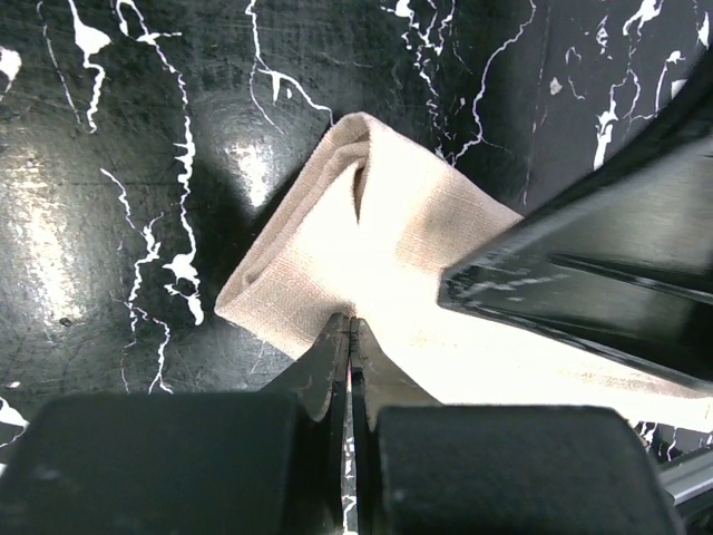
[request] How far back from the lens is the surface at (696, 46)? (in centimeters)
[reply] Depth: 20 cm.
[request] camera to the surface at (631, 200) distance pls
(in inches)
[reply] Somewhere near 4 in.
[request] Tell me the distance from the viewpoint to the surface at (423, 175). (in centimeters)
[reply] The surface at (423, 175) sits about 15 cm away.
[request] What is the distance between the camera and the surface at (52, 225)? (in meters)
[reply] Roughly 0.13 m from the viewpoint.
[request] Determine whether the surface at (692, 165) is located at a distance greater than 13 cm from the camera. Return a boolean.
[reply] false
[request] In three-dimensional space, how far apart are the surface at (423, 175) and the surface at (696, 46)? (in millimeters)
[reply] They're about 167 mm apart.
